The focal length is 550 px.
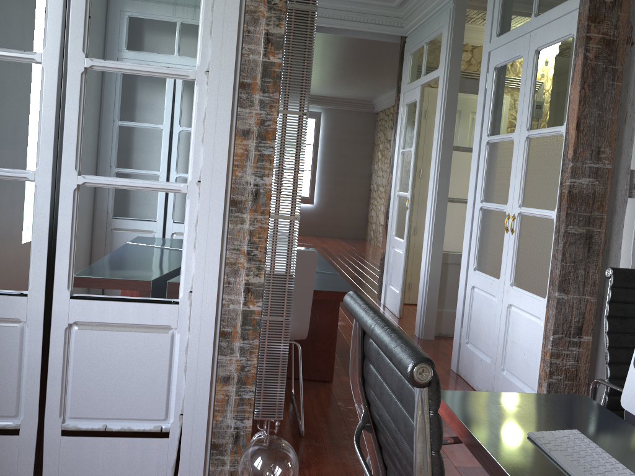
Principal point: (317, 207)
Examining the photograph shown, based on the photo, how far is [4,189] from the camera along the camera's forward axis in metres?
2.02

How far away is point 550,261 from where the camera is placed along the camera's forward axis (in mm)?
2779

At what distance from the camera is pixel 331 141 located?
11895mm

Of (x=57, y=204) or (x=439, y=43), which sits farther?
(x=439, y=43)

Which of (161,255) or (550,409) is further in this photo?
(161,255)

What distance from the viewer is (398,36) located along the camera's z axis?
5.91m

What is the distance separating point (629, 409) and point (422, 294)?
11.1 feet

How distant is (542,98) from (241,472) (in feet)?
7.77

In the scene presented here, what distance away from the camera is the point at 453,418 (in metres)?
1.27

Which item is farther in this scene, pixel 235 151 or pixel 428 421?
pixel 235 151

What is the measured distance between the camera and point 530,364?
288 cm

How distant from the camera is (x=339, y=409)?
118 inches

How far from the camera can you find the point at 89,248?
2.07 m

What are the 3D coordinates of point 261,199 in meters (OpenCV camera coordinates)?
(-0.21, -0.03, 2.11)

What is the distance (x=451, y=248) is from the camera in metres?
4.64

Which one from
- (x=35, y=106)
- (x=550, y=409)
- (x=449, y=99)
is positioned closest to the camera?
(x=550, y=409)

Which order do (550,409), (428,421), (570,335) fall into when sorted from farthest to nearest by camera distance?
(570,335), (550,409), (428,421)

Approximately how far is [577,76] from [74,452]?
2.44 meters

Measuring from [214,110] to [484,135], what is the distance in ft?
7.06

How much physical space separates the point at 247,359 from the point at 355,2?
4223 mm

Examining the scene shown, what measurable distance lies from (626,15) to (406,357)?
2.04 meters

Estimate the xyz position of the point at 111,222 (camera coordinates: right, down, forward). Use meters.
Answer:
(-0.78, 0.06, 2.08)

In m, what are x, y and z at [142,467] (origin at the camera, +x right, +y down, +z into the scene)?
(-0.68, 1.01, 2.14)
